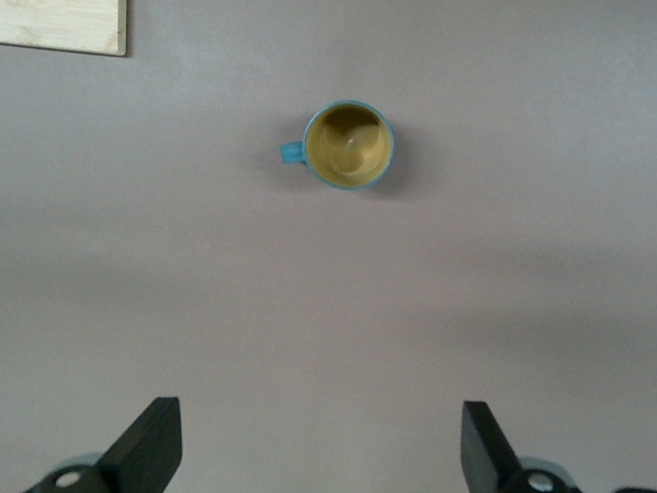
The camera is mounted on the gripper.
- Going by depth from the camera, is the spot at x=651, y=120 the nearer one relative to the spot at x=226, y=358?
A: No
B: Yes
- B
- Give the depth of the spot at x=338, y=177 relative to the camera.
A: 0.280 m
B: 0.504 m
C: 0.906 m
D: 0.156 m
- B
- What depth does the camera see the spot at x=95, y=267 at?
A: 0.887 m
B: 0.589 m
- B
